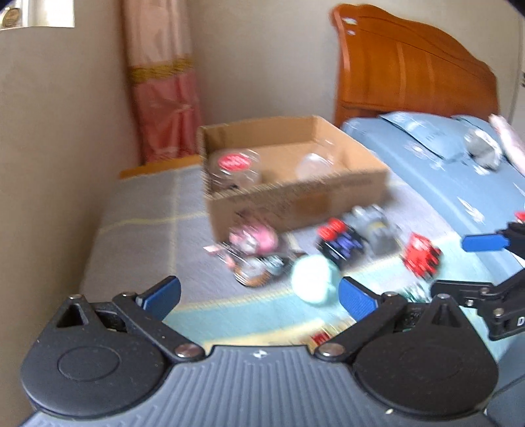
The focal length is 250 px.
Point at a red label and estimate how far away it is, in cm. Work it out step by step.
Pixel: (236, 162)
Endpoints: (218, 162), (251, 162)
Size in pixels = 251 − 218 = 33 px
True size ≈ 5.0 cm
Depth = focal length × true size / size in pixels = 250 × 5.0 / 33 = 37.9 cm
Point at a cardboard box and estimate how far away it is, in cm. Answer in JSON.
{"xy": [290, 203], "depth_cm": 29.6}
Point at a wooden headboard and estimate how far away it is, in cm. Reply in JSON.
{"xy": [396, 64], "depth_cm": 94.0}
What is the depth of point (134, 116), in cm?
76.6
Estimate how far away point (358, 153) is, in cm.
37.3
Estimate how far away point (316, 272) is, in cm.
25.3
